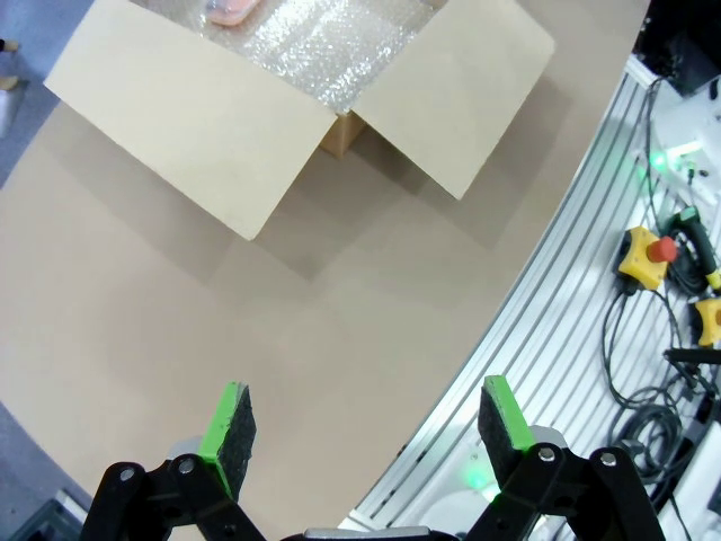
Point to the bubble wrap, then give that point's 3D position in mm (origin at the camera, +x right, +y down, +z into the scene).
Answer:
(327, 40), at (-37, -268, 410)

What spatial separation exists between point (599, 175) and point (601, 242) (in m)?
0.120

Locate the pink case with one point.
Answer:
[231,11]

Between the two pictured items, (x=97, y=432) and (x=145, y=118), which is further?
(x=97, y=432)

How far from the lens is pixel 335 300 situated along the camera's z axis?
1.309 feet

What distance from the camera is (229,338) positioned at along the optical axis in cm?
38.7

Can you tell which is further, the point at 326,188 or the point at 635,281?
the point at 635,281

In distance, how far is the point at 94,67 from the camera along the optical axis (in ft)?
1.041

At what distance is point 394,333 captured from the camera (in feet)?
1.313

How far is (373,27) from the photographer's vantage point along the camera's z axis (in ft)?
1.365

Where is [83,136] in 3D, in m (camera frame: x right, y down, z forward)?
(-0.331, -0.167, 0.391)

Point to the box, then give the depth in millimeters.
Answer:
(180, 113), 318 millimeters

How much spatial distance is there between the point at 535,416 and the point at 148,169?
0.607 meters

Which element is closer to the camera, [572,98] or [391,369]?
[391,369]

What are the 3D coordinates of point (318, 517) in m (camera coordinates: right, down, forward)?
(-0.043, 0.252, 0.375)

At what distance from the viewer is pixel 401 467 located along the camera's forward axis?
524 mm

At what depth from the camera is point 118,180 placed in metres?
0.391

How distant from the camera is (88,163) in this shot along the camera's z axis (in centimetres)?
38.9

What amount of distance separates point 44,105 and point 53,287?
1403mm

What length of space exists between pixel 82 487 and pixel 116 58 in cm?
47.5
